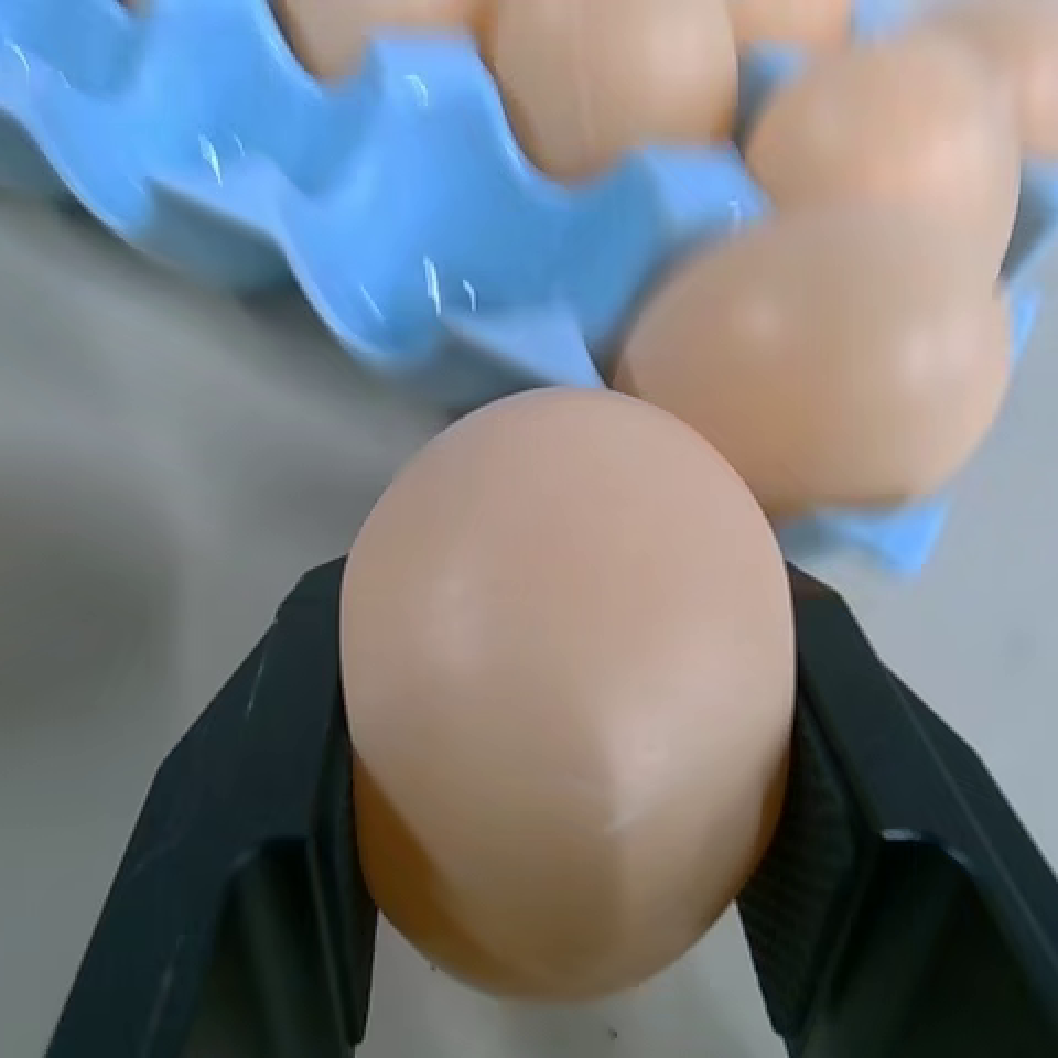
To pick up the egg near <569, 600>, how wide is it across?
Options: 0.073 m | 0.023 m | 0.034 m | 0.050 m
0.034 m

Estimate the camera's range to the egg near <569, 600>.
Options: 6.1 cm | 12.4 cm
6.1 cm

